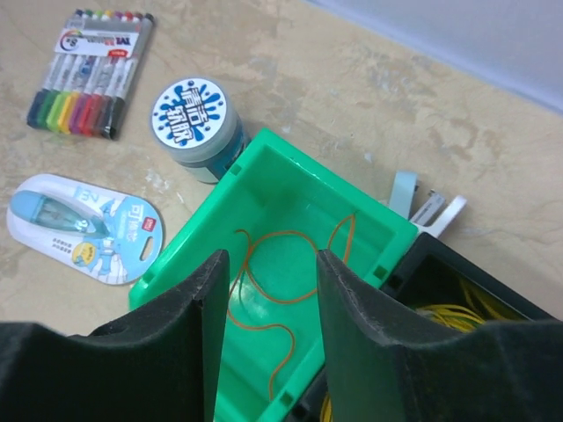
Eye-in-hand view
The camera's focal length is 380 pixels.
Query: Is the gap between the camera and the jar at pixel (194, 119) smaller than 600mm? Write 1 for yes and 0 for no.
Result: 1
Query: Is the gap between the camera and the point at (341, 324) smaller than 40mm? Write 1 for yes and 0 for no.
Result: 0
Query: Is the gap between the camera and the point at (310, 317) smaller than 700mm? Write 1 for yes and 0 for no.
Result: 1
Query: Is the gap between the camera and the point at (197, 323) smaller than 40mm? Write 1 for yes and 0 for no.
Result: 0
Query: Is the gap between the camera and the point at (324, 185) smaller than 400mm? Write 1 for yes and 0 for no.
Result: 1
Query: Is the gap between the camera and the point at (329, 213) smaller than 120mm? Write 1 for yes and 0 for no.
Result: 0
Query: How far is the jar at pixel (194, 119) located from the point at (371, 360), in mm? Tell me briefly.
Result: 246mm
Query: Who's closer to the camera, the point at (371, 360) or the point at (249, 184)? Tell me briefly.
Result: Closer: the point at (371, 360)
